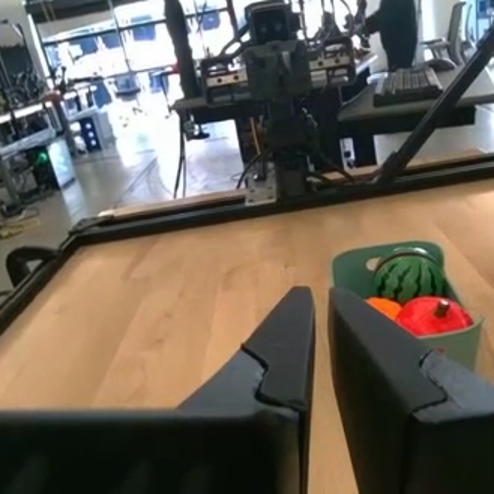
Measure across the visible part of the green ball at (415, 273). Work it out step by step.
Real size ~ 5.9 cm
Edges: (374, 283), (442, 268)
Size in the image = sqrt((442 - 374)**2 + (283 - 268)**2) = 70 px
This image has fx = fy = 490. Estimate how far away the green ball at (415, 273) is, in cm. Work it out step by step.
Distance from the camera = focal length * real size / size in the image = 490 * 5.9 / 70 = 41.3 cm
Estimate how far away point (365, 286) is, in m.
0.447
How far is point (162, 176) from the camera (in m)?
3.831
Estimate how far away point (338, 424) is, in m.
0.339
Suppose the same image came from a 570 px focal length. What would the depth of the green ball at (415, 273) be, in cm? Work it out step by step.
Distance from the camera = focal length * real size / size in the image = 570 * 5.9 / 70 = 48.0 cm
